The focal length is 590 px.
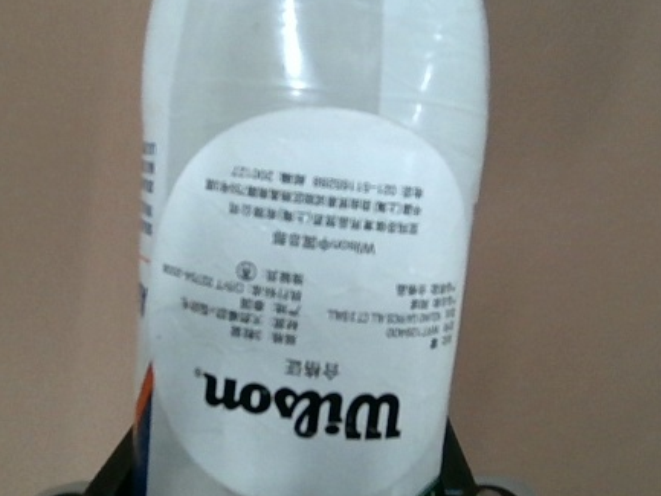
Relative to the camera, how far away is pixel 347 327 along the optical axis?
0.108 meters

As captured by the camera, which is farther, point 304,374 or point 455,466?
point 455,466

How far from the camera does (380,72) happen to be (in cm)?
10.4

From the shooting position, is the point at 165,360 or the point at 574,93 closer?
the point at 165,360

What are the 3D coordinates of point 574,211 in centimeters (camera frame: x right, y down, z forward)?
(10.5, -1.6, 25.3)

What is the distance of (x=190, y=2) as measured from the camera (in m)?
0.106

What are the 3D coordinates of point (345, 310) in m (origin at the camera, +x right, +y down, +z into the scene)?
(0.003, 0.011, 0.107)

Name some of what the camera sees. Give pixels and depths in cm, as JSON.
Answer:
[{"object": "can", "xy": [304, 237], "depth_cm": 10.4}]

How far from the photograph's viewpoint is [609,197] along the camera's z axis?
0.828 feet

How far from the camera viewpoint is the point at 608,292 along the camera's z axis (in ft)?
0.855

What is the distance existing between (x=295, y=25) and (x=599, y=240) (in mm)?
201

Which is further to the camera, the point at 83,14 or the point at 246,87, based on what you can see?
the point at 83,14

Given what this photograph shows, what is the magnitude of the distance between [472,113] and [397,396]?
56 millimetres

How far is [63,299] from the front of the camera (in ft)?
0.859

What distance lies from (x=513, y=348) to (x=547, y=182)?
0.247 feet

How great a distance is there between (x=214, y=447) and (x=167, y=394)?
0.013 m

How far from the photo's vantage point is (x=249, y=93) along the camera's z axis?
10.2cm

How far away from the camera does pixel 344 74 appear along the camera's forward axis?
0.103 meters
